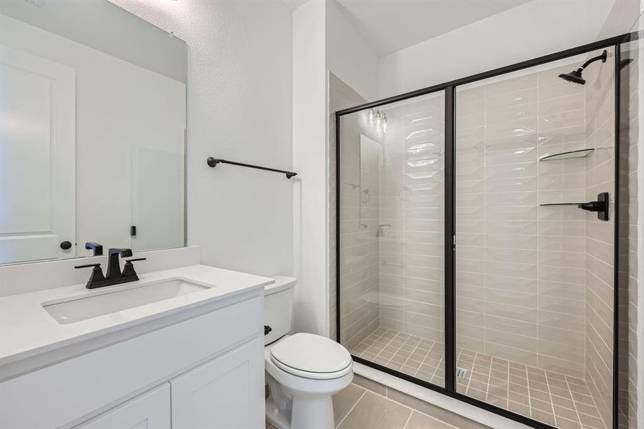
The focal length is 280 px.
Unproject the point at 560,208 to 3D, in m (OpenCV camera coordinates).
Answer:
(1.53, -0.04, 1.79)

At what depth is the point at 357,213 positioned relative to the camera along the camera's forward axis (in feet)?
6.89

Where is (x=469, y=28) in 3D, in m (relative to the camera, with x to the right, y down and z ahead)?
(1.19, -1.50, 2.25)

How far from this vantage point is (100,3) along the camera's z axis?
1.13 meters

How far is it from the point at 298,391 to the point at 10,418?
0.95 meters

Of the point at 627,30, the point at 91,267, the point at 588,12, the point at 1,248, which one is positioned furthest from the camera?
the point at 588,12

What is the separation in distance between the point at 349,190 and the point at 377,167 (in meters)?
0.30

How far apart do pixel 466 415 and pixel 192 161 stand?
1968 millimetres

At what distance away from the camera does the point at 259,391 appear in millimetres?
1112

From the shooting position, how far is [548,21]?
1964 mm

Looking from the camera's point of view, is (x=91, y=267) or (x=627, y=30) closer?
(x=91, y=267)

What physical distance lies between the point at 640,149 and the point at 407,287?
1.46m

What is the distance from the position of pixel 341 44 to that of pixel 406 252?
1.64m

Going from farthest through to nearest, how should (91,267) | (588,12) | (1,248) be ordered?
(588,12) > (91,267) > (1,248)

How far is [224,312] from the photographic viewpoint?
0.96 m

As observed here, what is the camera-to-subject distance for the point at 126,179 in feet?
3.90

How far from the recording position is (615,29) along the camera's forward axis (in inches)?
59.9

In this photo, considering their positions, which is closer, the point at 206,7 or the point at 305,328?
the point at 206,7

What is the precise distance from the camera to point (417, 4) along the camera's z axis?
2016 mm

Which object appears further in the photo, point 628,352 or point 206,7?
point 206,7

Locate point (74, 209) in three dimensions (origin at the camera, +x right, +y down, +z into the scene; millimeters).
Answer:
(-932, -20, 1051)

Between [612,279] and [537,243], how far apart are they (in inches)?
22.9

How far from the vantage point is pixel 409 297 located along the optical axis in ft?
7.02
